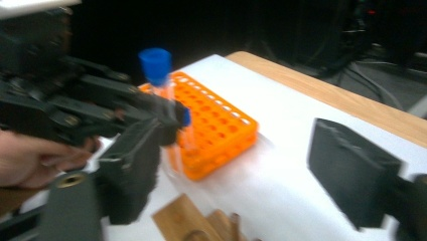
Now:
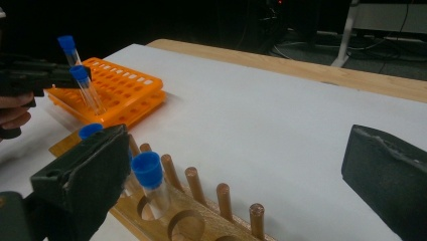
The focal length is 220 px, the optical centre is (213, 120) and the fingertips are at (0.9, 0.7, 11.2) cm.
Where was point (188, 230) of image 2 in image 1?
out of view
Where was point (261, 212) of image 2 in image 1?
out of view
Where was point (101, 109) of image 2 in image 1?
[193, 148]
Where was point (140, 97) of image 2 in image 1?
[235, 141]
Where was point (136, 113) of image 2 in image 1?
[225, 157]
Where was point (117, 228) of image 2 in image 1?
out of view
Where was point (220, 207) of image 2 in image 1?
out of view
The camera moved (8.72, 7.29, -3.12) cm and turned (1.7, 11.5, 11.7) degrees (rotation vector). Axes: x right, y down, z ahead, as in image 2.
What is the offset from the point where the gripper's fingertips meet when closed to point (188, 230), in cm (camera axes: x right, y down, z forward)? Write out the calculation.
Same point in image 1: out of view, so can't triangulate
Depth by eye ≈ 16.6 cm
Right of the camera = (x − centre x) × depth ÷ focal length = (188 − 213) × 16.6 ÷ 220 = -1.9 cm
Down from the camera = (y − centre y) × depth ÷ focal length = (230 − 120) × 16.6 ÷ 220 = 8.3 cm
From the fingertips = (right, down, depth) − fingertips = (-1.9, 8.3, 16.6) − (0.9, 0.7, 11.2) = (-2.8, 7.6, 5.4) cm
Is that point where the fingertips would close? no
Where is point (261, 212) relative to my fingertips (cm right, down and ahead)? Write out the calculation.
Same point in image 1: out of view, so can't triangulate
Depth by eye ≈ 14.5 cm
Right of the camera = (x − centre x) × depth ÷ focal length = (261 − 213) × 14.5 ÷ 220 = 3.2 cm
Down from the camera = (y − centre y) × depth ÷ focal length = (212 − 120) × 14.5 ÷ 220 = 6.1 cm
From the fingertips = (right, down, depth) − fingertips = (3.2, 6.1, 14.5) − (0.9, 0.7, 11.2) = (2.3, 5.4, 3.3) cm
Is that point where the fingertips would close? no
